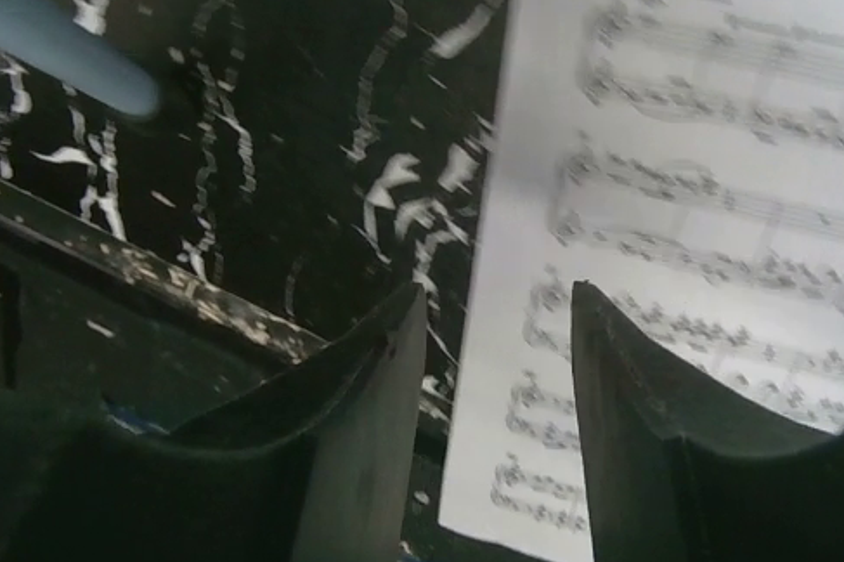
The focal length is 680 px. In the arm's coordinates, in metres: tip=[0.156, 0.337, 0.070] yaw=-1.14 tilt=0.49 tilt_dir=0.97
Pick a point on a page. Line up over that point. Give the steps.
Page: at (777, 111)
Going straight down, the gripper lands at: (548, 201)
Offset right in the picture ≈ 0.058 m
Offset up in the picture ≈ 0.032 m
Picture right, in the arm's axes = (cos(yaw), sin(yaw)) = (cos(-1.14), sin(-1.14)) = (0.418, -0.909)
Picture up, in the arm's axes = (-sin(yaw), cos(yaw)) = (0.909, 0.418)
Move = offset right × picture right + offset up × picture up = 0.058 × (0.418, -0.909) + 0.032 × (0.909, 0.418) = (0.053, -0.039) m
Target = tip + move = (0.156, 0.337) + (0.053, -0.039) = (0.209, 0.298) m
Length of the move = √(0.053² + (-0.039)²) = 0.066 m
Lined up before moving (within 0.02 m)? 0.066 ≥ 0.02, so no
